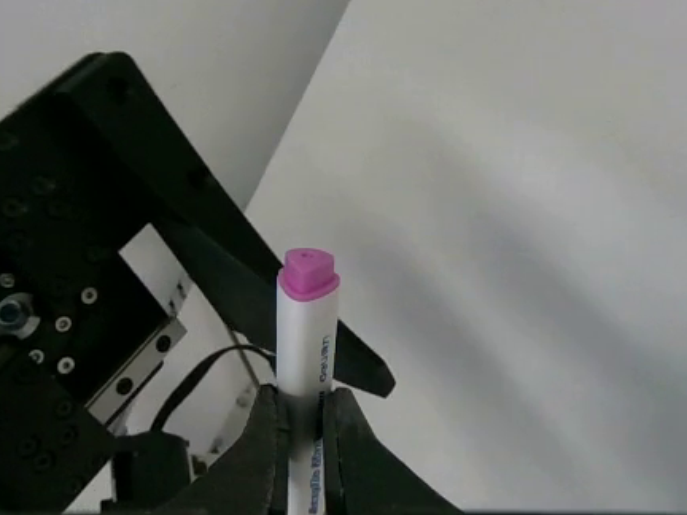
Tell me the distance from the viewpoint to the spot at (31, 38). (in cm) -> roughly 62.0cm
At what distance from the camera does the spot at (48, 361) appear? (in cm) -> roughly 18.9cm
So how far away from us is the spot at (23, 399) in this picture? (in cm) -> roughly 17.7cm
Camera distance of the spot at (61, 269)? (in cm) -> roughly 18.3cm
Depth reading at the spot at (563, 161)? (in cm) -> roughly 42.0cm
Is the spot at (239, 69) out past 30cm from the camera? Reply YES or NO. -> YES
